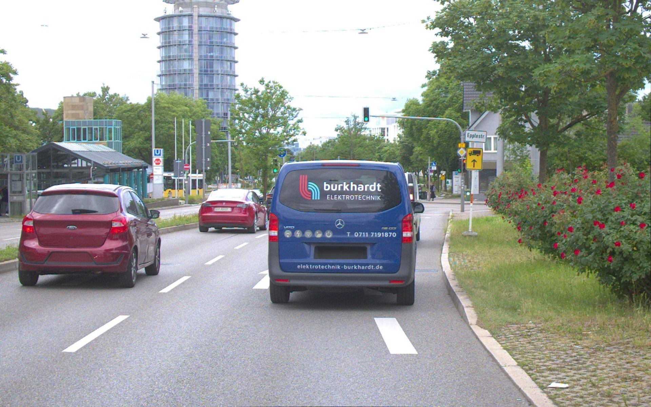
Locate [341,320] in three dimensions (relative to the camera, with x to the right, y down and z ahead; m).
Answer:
(0.22, 1.42, 13.82)

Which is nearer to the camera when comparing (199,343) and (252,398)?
(252,398)

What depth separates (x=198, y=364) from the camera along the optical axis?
10166 mm

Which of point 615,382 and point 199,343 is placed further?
point 199,343

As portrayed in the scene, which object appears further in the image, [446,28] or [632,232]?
[446,28]

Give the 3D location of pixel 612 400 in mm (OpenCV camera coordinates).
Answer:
(2043, 1408, 8193)

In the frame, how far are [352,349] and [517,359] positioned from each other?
1.66 metres

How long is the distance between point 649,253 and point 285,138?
169 feet

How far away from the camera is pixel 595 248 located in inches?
521

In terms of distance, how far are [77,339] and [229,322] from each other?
220 cm

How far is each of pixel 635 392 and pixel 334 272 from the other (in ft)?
19.1

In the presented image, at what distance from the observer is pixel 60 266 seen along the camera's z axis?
16002 millimetres

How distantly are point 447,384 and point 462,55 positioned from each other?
2258 cm

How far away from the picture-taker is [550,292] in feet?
47.2

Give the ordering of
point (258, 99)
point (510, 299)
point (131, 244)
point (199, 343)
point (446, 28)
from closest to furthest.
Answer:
point (199, 343), point (510, 299), point (131, 244), point (446, 28), point (258, 99)

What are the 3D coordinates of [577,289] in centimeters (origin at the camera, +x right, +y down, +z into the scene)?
(342, 120, 1563)

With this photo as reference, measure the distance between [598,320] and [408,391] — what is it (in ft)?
13.5

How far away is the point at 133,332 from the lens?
12.2 m

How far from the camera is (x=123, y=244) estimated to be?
16181 millimetres

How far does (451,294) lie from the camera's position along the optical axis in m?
17.1

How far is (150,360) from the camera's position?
10.3 metres

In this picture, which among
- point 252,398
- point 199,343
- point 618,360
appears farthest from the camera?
point 199,343

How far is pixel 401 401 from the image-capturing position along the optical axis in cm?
849
